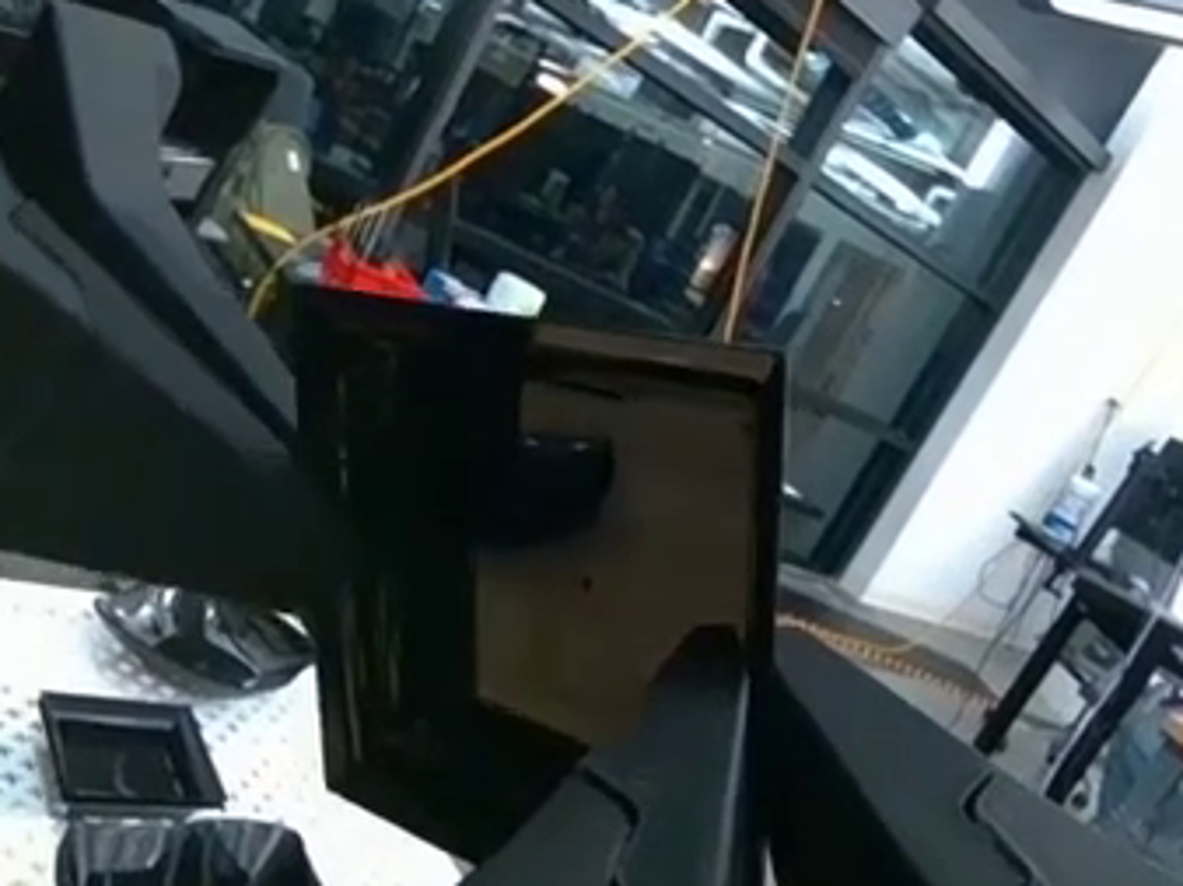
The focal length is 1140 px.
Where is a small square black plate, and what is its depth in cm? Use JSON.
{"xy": [131, 768], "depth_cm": 43.6}
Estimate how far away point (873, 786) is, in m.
0.072
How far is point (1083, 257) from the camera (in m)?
4.993
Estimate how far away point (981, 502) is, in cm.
521.5
